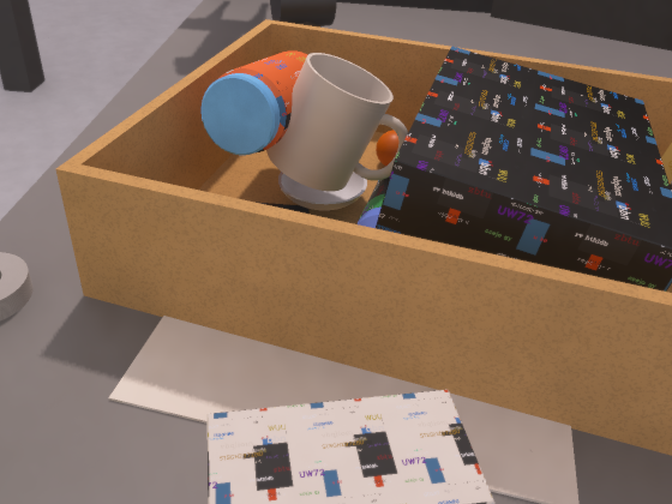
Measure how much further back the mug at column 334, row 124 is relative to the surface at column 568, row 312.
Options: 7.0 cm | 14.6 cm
14.6 cm
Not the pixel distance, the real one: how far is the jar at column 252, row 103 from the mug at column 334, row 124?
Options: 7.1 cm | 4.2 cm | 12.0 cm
7.1 cm
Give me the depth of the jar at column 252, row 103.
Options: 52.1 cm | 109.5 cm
52.1 cm
